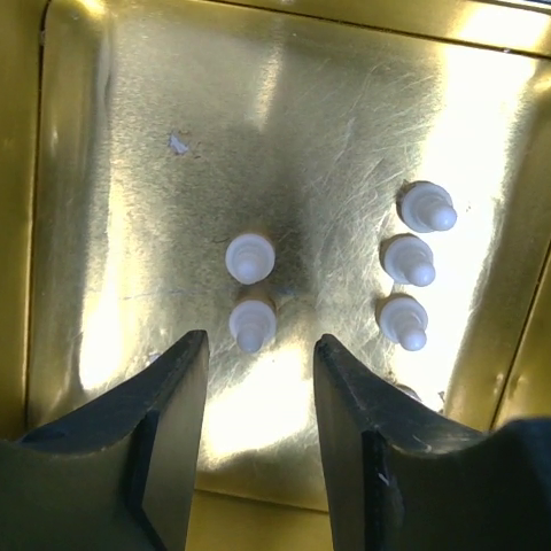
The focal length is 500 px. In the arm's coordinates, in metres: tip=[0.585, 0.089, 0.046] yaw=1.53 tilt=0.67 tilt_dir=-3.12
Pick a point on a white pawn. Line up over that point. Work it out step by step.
White pawn: at (406, 261)
Spot straight below the gripper: (259, 331)
Error right in the image: about 0.046 m
Error up in the image: about 0.023 m
Image right, in the arm's axes = (cos(yaw), sin(yaw)) = (cos(1.53), sin(1.53)) = (0.041, 0.999)
Image up, in the arm's axes = (-sin(yaw), cos(yaw)) = (-0.999, 0.041)
Move = error right * image right + error up * image up = 0.046 * (0.041, 0.999) + 0.023 * (-0.999, 0.041) = (-0.021, 0.047) m
Goal = tip + move = (0.585, 0.089) + (-0.021, 0.047) = (0.564, 0.136) m
Distance to move = sqrt((-0.021)^2 + 0.047^2) = 0.051 m
Lined up to begin with (within 0.02 m)? 0.051 >= 0.02, so no
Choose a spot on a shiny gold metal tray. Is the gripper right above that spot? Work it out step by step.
Shiny gold metal tray: at (167, 123)
Spot straight below the gripper: (259, 331)
Error right in the image: about -0.029 m
Error up in the image: about 0.065 m
Image right, in the arm's axes = (cos(yaw), sin(yaw)) = (cos(1.53), sin(1.53)) = (0.041, 0.999)
Image up, in the arm's axes = (-sin(yaw), cos(yaw)) = (-0.999, 0.041)
Move = error right * image right + error up * image up = -0.029 * (0.041, 0.999) + 0.065 * (-0.999, 0.041) = (-0.066, -0.026) m
Goal = tip + move = (0.585, 0.089) + (-0.066, -0.026) = (0.519, 0.063) m
Distance to move = sqrt((-0.066)^2 + (-0.026)^2) = 0.071 m
Lined up (within 0.02 m)? 0.071 >= 0.02, so no
